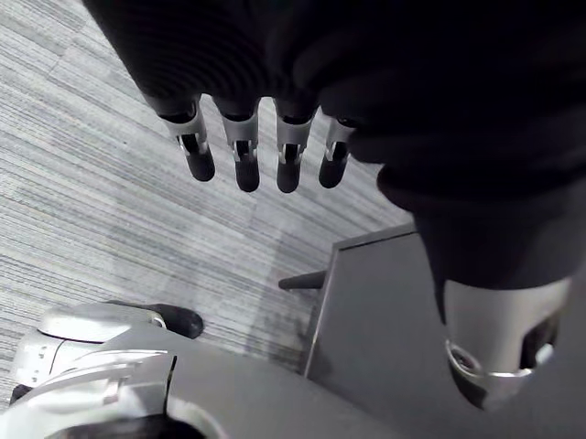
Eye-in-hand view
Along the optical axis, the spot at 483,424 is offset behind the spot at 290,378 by 0.039m.
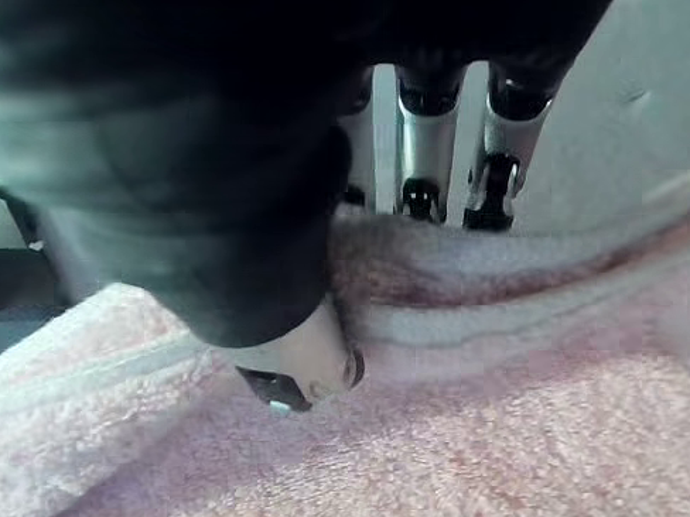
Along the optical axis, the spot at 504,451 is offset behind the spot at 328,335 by 0.024m.
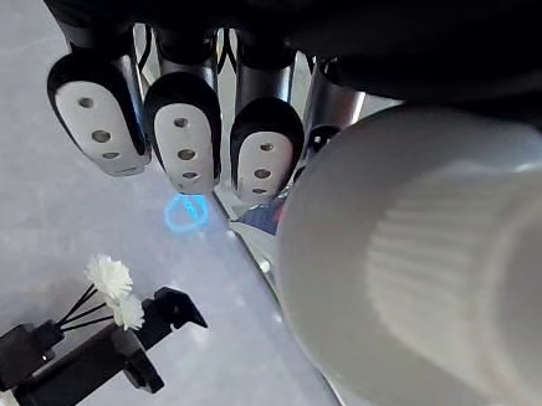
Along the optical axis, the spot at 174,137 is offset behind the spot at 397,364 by 0.031m.
